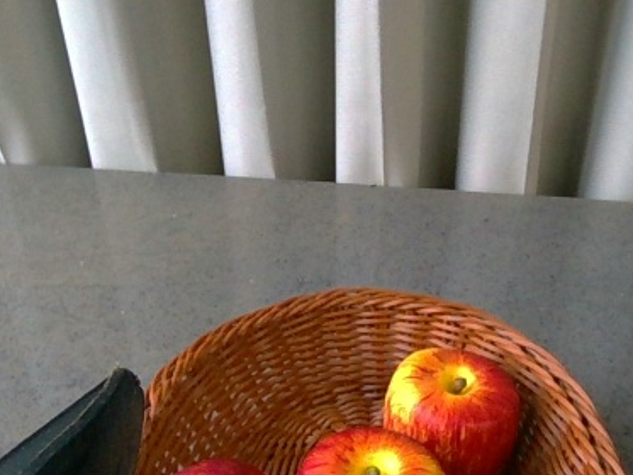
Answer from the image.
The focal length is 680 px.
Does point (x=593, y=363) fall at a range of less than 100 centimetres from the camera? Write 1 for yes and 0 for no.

1

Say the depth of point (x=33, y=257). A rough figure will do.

61 centimetres

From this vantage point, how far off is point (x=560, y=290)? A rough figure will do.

54 centimetres

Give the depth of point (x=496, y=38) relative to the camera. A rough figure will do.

61 centimetres

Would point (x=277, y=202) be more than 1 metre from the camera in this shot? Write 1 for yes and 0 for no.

0

